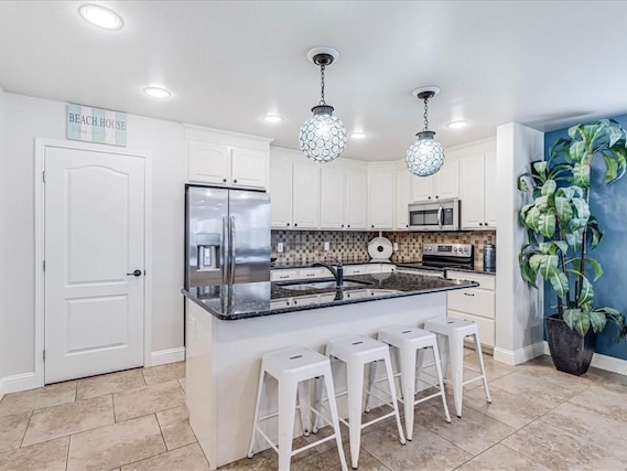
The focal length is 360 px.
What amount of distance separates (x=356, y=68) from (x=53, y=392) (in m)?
3.35

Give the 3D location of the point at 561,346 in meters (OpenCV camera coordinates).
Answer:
(2.24, 1.01, 3.31)

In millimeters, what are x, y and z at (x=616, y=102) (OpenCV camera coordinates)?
(2483, -1094, 3006)

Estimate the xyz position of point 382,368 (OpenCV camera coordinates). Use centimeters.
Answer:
(50, 96, 259)

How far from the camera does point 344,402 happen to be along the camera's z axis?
2403 millimetres

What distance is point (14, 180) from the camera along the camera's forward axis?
280 centimetres

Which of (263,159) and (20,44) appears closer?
(20,44)

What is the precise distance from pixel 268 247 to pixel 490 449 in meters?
2.54

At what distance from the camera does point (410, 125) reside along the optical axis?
364cm

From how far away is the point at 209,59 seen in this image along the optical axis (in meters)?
2.25

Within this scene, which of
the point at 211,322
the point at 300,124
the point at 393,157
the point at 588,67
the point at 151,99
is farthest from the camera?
the point at 393,157

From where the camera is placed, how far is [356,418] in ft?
6.29

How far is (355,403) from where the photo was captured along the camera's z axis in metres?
1.94

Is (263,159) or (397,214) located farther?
(397,214)

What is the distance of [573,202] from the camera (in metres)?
3.10

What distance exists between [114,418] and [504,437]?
2526mm

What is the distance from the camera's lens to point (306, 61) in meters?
2.29

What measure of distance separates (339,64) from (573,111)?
7.56 feet

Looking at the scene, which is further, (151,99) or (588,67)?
(151,99)

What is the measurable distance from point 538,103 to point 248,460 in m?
3.40

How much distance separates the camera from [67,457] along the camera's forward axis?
6.49ft

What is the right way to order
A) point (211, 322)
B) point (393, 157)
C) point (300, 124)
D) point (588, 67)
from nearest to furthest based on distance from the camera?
point (211, 322), point (588, 67), point (300, 124), point (393, 157)

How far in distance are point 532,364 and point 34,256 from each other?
4.60 m
